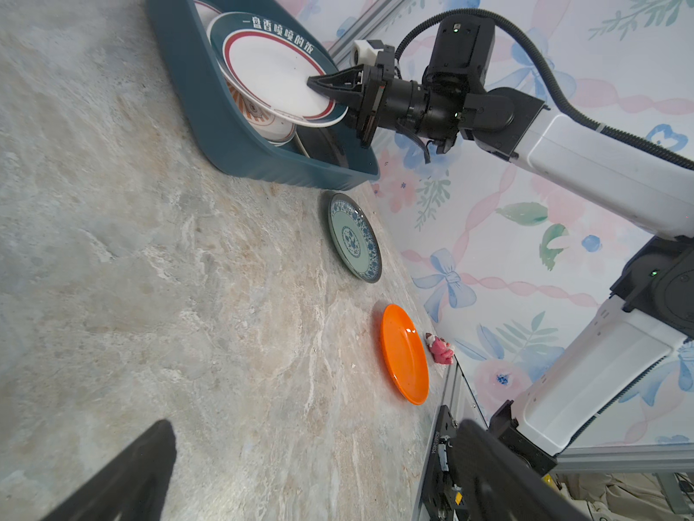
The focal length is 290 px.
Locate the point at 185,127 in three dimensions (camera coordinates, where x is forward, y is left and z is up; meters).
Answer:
(0.274, 0.160, 0.122)

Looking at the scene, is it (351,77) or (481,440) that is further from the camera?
(351,77)

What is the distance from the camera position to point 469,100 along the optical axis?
14.14 inches

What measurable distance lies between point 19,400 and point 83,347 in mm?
33

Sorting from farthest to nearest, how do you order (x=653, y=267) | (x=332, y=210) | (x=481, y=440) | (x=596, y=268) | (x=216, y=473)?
(x=596, y=268) → (x=332, y=210) → (x=653, y=267) → (x=216, y=473) → (x=481, y=440)

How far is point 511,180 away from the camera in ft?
2.101

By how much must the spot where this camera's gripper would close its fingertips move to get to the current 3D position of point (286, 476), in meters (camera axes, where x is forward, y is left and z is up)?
(0.140, 0.042, -0.115)

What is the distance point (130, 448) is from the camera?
0.072 meters

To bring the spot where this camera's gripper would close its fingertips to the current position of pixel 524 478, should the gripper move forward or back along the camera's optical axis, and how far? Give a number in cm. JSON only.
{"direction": "back", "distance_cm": 2.3}

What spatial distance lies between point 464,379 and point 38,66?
33.73 inches

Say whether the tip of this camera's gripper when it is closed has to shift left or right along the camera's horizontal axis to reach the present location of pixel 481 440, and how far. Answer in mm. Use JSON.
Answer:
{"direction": "right", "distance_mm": 46}

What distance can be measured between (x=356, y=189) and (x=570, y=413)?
456mm

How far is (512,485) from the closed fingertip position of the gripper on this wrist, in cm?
5.3

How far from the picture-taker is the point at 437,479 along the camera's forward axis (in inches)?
16.89

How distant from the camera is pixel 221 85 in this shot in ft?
0.760

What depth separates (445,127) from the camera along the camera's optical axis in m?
0.391

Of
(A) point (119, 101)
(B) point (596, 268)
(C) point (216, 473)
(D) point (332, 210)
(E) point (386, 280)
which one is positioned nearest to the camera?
(C) point (216, 473)

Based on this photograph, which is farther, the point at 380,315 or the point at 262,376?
the point at 380,315

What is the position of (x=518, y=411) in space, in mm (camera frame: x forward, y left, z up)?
(413, -228, -190)

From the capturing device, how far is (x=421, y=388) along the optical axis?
491 mm

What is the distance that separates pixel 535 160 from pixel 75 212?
429 millimetres

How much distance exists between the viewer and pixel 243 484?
0.203 metres

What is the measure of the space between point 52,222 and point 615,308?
51.7 centimetres

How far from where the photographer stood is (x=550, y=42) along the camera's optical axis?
22.99 inches

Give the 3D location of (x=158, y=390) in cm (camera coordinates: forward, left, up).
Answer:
(17.7, 12.3, -7.9)

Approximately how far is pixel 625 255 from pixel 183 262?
0.744 metres
